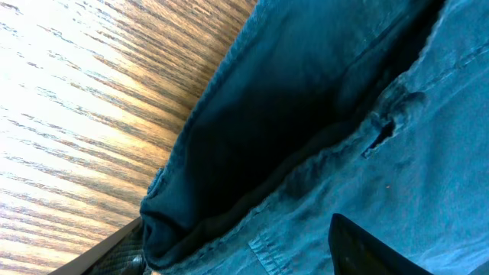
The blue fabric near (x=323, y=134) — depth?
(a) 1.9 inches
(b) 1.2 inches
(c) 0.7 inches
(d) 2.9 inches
(d) 2.9 inches
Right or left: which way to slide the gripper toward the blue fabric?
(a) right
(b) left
(a) right
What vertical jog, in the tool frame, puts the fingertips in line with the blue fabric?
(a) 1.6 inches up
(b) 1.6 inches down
(a) 1.6 inches up
